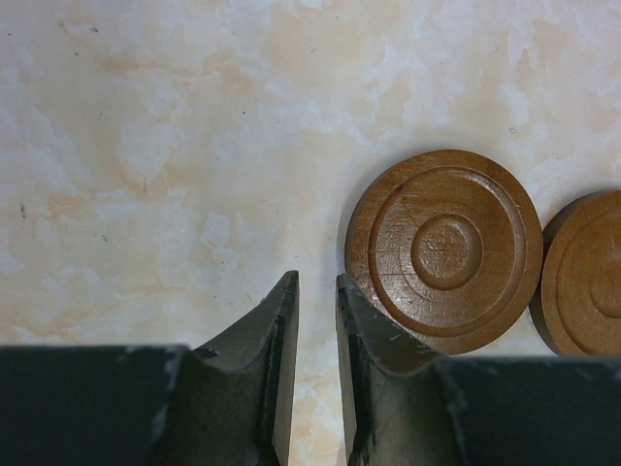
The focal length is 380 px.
What depth does the camera see the spot at [543, 189] at?
A: 0.643 metres
B: 1.107 metres
C: 0.373 metres
D: 0.217 metres
Answer: D: 0.217 metres
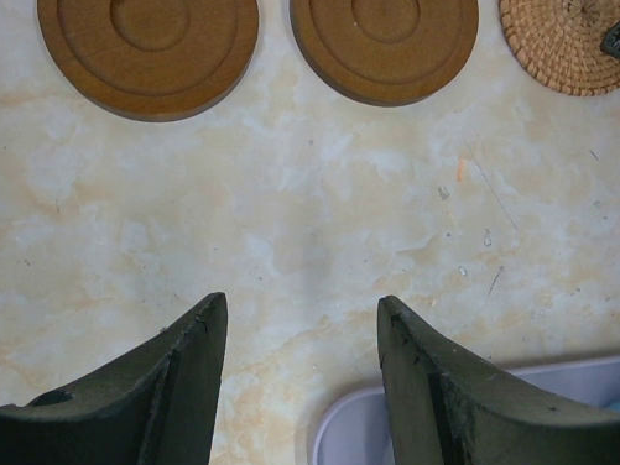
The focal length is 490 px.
What depth does the camera see the spot at [399, 293] at?
A: 0.275 metres
B: 0.146 metres
Answer: A: 0.275 metres
